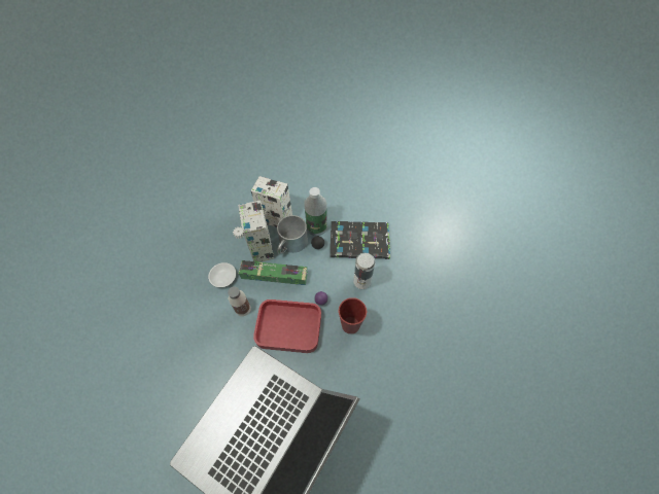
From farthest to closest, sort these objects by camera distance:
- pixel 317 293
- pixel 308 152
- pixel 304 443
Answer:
pixel 308 152 → pixel 317 293 → pixel 304 443

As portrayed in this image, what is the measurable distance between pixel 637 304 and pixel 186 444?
1286 millimetres

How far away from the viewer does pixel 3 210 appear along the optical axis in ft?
4.209

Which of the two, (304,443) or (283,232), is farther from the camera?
(283,232)

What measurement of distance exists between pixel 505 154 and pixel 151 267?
1280mm

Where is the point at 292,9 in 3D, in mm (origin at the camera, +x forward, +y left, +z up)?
(1907, 184, 1193)

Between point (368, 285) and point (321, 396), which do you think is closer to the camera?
point (321, 396)

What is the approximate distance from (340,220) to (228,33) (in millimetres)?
1199

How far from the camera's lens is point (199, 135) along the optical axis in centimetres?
145.9

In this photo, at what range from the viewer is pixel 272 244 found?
1208 millimetres

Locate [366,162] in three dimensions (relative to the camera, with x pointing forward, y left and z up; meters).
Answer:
(1.384, -0.133, 0.310)

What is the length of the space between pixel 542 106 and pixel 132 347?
67.12 inches

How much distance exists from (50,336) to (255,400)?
2.026ft

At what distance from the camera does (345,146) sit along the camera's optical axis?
1424 mm

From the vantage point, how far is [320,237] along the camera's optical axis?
3.857ft

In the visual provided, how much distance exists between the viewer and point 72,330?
3.504 ft

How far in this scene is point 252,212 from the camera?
41.48 inches

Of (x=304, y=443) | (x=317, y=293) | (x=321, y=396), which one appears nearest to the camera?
(x=304, y=443)

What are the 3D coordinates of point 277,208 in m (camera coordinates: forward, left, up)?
(1.140, 0.156, 0.116)

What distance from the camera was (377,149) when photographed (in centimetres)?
141.5

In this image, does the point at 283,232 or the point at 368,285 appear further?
the point at 283,232

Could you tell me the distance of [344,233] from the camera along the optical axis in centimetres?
121.2

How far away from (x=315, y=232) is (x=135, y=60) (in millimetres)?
1250
